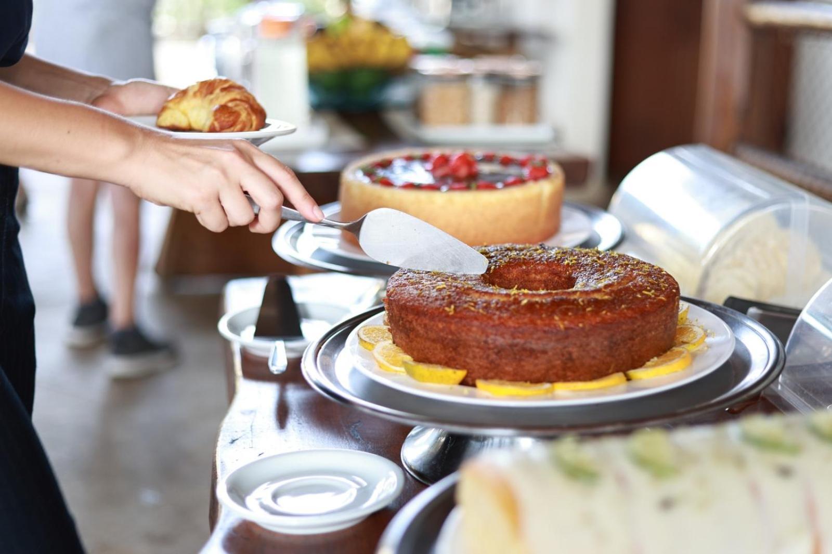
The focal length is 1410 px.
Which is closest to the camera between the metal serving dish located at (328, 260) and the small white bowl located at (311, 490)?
the small white bowl

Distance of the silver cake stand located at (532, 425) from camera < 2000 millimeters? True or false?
true

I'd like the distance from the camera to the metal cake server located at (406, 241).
about 1235 millimeters

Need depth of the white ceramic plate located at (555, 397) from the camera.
about 1069 millimeters

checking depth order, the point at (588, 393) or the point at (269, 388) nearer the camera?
the point at (588, 393)

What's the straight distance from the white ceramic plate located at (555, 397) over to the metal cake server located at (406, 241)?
about 236 millimeters

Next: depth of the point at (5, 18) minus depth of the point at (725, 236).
about -224 millimeters

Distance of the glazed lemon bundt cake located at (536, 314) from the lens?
about 1099 millimeters

